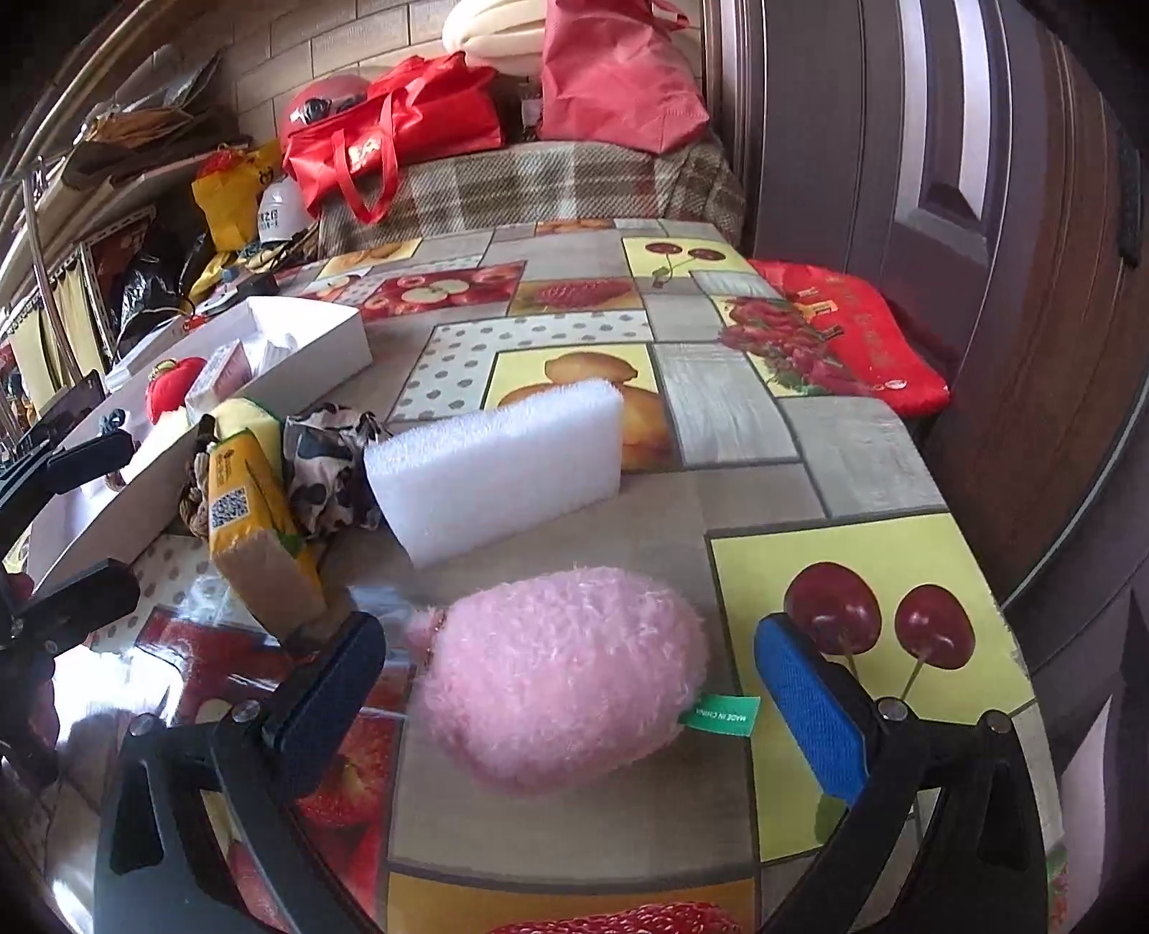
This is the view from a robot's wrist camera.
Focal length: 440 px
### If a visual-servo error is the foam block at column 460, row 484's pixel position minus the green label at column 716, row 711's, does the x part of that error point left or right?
left

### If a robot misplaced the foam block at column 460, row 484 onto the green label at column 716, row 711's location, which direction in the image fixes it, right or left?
left

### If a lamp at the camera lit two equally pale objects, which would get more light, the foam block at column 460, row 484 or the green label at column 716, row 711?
the green label

